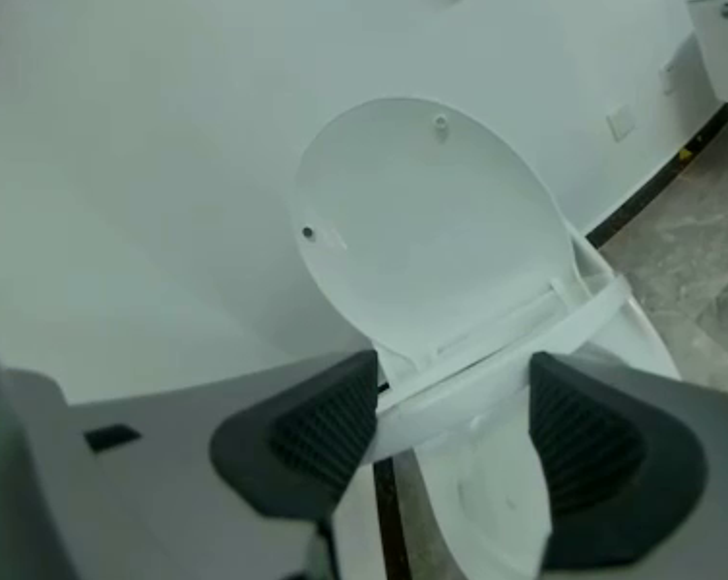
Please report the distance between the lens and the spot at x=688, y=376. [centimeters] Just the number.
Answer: 42
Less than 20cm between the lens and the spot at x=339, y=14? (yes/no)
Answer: No.
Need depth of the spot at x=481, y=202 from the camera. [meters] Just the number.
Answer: 0.34
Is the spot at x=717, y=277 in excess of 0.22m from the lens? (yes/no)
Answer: Yes.
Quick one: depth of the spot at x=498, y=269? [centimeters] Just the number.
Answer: 40
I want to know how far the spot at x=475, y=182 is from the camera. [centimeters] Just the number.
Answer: 33
